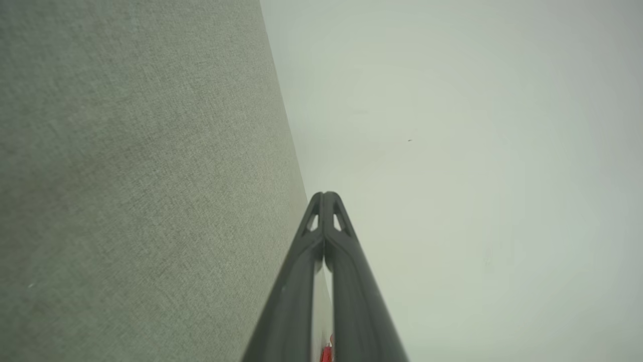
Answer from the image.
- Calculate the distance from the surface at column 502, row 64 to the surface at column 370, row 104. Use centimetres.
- Just about 26.4 cm.
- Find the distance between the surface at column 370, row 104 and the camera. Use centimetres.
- Around 55.4 cm.
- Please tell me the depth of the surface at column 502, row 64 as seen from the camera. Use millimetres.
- 466 mm.
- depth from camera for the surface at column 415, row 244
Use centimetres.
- Maybe 70.2 cm.
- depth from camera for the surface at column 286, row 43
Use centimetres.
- Approximately 51.9 cm.
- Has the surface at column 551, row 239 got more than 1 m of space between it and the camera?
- No.
